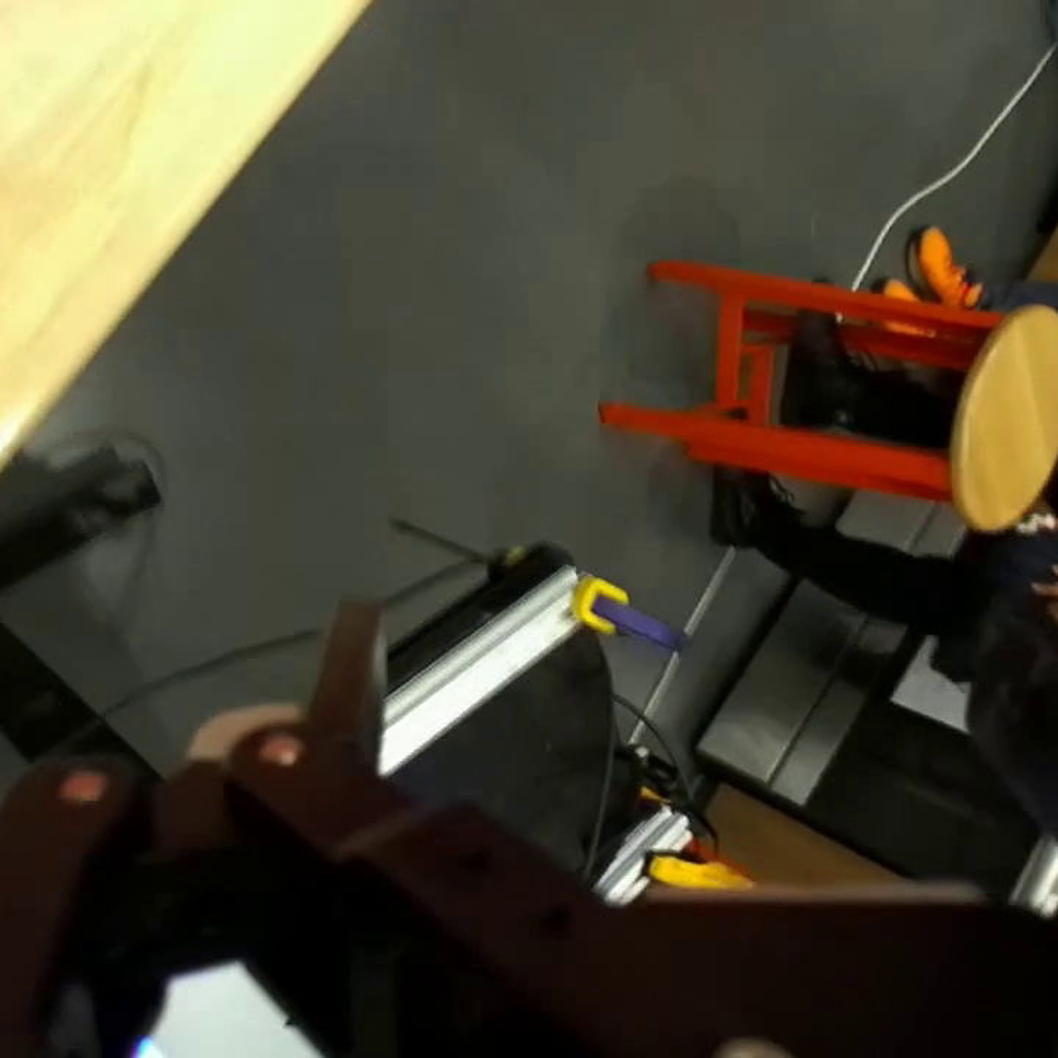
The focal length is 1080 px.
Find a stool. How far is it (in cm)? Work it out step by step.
Position in the image: (1014, 419)
Edge pixels: (818, 479), (864, 292)
Apparent size = √((864 - 818)² + (479 - 292)²) = 193 px
True size ≈ 40.4 cm
Depth = focal length × true size / apparent size = 1080 × 40.4 / 193 = 226.1 cm
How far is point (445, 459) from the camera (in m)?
2.119
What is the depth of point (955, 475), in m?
2.006
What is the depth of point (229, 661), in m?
1.858
